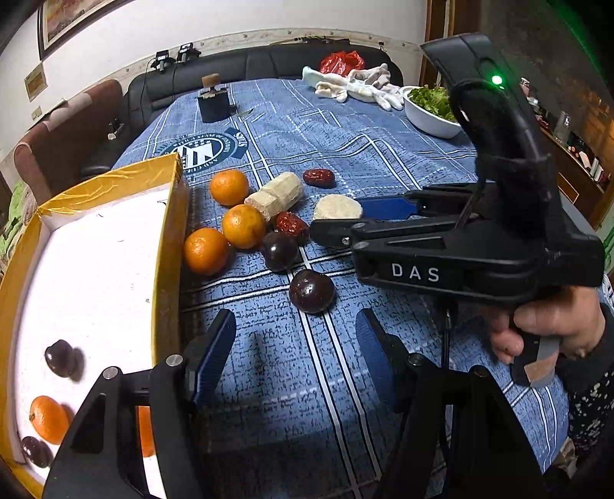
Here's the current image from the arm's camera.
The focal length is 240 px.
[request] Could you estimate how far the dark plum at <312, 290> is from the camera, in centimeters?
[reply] about 13.7 cm
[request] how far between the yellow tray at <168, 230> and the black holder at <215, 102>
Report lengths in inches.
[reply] about 12.8 in
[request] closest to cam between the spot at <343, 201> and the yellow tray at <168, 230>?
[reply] the yellow tray at <168, 230>
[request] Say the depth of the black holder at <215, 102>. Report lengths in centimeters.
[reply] about 33.9 cm
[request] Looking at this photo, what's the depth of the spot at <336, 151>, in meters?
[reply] about 0.278 m
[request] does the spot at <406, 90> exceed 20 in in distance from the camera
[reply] nope
